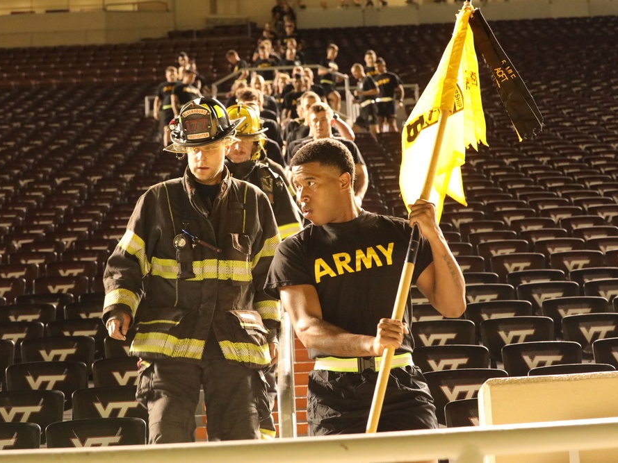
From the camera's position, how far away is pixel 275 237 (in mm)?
3757

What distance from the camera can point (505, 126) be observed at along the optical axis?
55.9ft

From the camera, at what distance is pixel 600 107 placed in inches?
716

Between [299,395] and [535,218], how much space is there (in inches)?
202

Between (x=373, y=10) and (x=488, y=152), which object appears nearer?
(x=488, y=152)

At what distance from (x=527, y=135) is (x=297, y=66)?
426 inches

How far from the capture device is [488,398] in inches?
78.9

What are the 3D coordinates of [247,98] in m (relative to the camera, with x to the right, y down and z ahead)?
(-0.52, -1.13, 6.63)

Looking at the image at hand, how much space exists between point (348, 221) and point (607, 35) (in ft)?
83.6

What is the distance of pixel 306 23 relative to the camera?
28.8 meters

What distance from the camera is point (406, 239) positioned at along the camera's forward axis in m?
3.02

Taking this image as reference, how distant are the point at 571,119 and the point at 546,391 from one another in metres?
16.5

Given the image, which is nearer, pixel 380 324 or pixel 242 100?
pixel 380 324

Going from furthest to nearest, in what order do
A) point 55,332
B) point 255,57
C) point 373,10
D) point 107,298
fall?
point 373,10 > point 255,57 > point 55,332 > point 107,298

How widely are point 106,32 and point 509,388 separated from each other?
95.6ft

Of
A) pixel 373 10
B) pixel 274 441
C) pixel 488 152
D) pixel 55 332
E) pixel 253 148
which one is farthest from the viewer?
pixel 373 10

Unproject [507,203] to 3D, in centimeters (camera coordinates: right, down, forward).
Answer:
(276, -39, 1079)

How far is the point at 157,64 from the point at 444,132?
21.8m

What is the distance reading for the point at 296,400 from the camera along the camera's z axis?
580 cm

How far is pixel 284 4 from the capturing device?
27924mm

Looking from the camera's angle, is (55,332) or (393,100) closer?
(55,332)

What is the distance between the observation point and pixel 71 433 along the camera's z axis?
425cm

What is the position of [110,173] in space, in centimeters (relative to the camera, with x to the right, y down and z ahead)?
(-342, -101, 1353)
